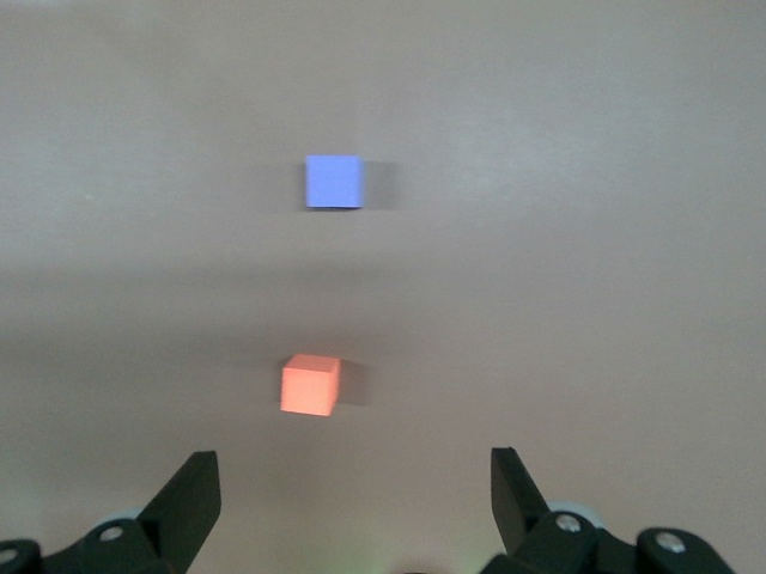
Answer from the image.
Does a band rising from the image's bottom edge touch the orange block at [309, 376] before it touches the blue block at [333, 176]?

yes

In a top-to-bottom list of what's in the photo, would the blue block at [333, 176] be placed ahead of the orange block at [309, 376]?

yes

